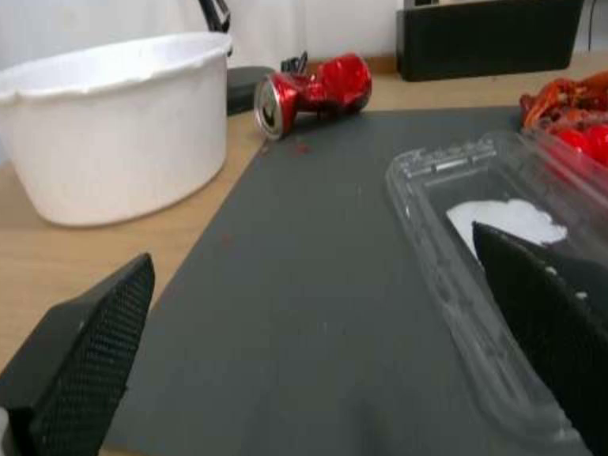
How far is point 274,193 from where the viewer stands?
0.331m

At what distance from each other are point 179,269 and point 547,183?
25.5 centimetres

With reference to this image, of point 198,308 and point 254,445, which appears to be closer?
point 254,445

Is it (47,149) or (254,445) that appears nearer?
(254,445)

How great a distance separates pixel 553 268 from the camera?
0.304ft

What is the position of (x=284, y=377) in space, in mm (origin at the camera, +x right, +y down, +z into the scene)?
(-10, 52, 181)

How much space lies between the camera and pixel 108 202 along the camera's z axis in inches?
11.87

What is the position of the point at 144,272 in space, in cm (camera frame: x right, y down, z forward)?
(-4.8, 1.0, 11.2)

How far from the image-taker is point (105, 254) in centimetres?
28.2

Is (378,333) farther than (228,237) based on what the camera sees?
No

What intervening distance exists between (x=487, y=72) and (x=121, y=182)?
1.704ft

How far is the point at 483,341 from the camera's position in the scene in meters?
0.186

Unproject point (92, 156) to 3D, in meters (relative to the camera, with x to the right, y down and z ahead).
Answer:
(-0.160, -0.040, 0.280)

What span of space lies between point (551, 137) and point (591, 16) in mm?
2790

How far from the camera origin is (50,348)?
3.06 inches

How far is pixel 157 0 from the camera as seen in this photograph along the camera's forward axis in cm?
73.0

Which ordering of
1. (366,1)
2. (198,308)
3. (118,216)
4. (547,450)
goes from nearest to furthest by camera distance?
1. (547,450)
2. (198,308)
3. (118,216)
4. (366,1)

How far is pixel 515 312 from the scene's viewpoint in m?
0.105

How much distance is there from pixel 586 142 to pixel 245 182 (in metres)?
0.266

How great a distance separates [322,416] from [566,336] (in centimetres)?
10.1

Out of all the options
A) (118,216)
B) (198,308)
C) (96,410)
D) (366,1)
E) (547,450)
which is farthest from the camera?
(366,1)

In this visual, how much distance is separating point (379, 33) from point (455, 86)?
0.157 m

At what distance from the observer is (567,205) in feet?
0.837
